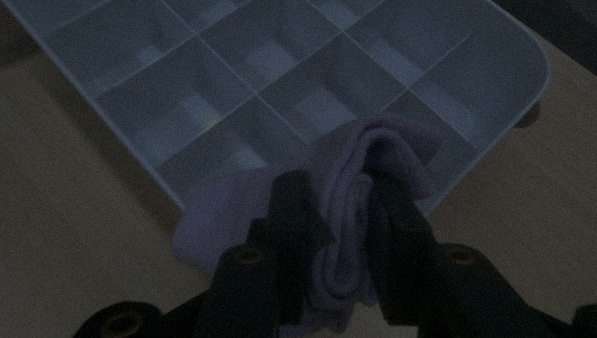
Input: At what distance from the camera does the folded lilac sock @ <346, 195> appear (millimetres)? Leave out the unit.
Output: 87
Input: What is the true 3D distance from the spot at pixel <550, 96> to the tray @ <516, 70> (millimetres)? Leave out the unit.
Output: 97
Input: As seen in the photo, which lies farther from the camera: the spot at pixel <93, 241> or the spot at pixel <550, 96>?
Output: spot at pixel <550, 96>
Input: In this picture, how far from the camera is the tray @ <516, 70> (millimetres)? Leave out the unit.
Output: 240
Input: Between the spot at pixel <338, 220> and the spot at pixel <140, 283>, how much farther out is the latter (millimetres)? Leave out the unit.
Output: 150
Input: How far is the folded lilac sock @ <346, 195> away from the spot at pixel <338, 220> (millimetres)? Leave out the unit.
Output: 7
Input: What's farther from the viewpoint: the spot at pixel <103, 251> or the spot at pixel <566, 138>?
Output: spot at pixel <566, 138>
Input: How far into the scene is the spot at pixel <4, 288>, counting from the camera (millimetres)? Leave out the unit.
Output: 228
